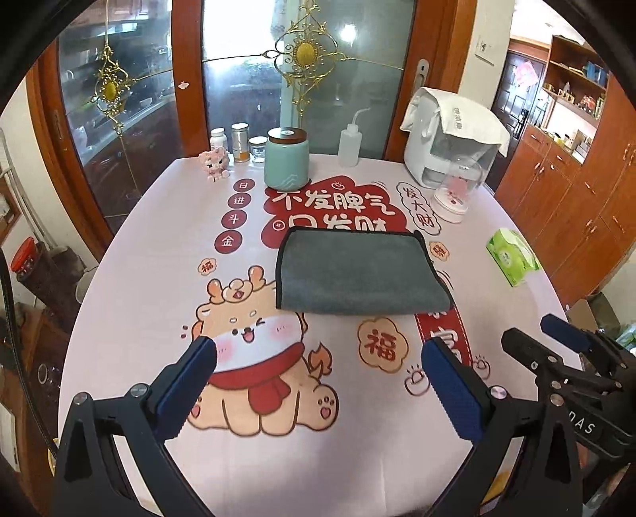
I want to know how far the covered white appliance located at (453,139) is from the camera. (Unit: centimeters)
52.3 centimeters
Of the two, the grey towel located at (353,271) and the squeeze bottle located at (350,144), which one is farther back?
The squeeze bottle
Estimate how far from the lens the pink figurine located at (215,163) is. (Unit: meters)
0.549 meters
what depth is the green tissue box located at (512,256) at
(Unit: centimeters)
42.6 centimeters
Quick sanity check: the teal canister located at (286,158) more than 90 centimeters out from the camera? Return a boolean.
False
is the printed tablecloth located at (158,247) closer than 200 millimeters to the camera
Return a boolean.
False
